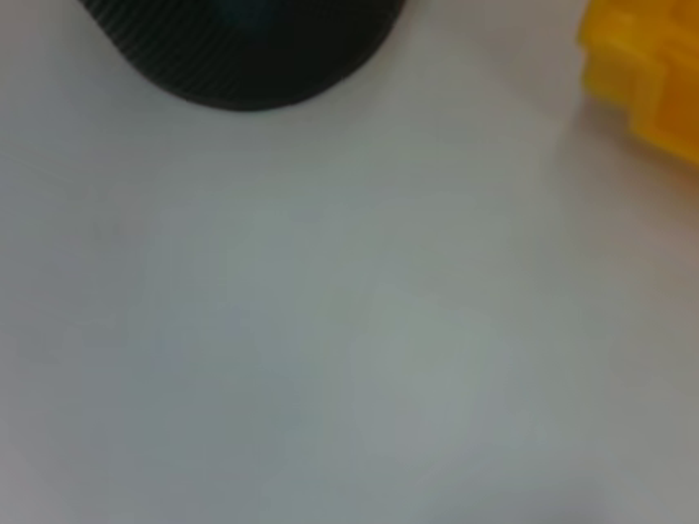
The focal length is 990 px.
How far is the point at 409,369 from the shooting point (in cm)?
22.6

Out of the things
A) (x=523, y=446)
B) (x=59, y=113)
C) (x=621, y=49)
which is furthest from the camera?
(x=59, y=113)

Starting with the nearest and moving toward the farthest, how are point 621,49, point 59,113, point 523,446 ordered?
point 621,49
point 523,446
point 59,113

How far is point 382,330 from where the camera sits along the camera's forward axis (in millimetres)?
229

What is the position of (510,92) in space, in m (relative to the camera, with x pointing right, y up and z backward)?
(0.039, 0.041, -0.238)

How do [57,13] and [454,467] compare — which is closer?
[454,467]

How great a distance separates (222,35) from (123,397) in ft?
0.281

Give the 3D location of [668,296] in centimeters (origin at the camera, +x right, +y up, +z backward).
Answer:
(7.3, -0.8, -22.3)

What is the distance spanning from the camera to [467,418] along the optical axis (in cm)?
22.2

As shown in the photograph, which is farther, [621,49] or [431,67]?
[431,67]

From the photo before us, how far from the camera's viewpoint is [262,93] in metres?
0.234

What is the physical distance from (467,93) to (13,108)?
0.111 metres

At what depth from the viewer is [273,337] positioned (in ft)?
0.758

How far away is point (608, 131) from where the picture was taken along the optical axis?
0.767ft

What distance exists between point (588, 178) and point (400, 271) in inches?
1.94

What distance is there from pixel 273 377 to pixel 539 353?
2.43 inches

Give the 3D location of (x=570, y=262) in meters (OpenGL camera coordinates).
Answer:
(0.051, 0.000, -0.228)

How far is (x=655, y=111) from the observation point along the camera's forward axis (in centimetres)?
19.0

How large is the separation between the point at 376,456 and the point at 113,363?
6.5 cm

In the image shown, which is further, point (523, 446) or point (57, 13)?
point (57, 13)

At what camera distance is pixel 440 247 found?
23.2 centimetres

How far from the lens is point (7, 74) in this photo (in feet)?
0.829

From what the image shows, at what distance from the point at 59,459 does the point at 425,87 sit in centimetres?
12.2
